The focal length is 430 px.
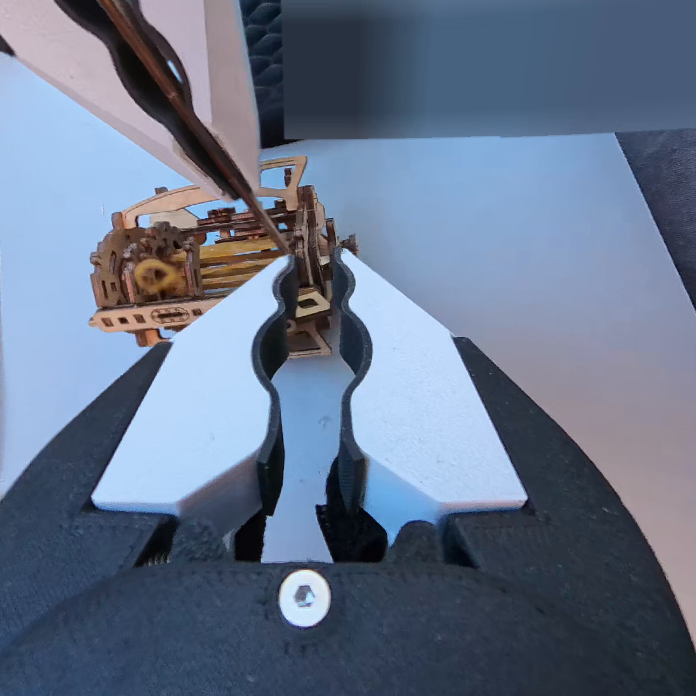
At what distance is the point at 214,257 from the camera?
0.16 m

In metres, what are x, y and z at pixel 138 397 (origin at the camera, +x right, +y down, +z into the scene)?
(-0.040, 0.009, 0.081)

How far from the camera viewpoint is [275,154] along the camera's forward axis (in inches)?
9.04

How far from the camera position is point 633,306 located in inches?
7.20

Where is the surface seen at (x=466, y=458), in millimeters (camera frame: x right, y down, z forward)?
(19, 17, 74)

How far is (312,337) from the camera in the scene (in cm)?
17.8

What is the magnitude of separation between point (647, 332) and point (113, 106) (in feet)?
0.67

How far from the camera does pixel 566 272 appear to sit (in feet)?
0.62

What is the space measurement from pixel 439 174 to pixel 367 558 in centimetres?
17.5

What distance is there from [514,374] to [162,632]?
0.545 feet

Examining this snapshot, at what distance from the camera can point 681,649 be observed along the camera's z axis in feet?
0.18

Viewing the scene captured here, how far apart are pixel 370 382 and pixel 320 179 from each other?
167 mm

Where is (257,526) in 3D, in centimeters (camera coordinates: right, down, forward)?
(-4.1, 7.8, 20.2)

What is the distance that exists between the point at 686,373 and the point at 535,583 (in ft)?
0.51

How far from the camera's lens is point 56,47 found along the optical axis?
3.72 inches

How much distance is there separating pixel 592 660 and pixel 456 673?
0.57 inches

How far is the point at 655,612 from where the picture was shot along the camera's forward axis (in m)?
0.06

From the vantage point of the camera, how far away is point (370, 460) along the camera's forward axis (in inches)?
2.87
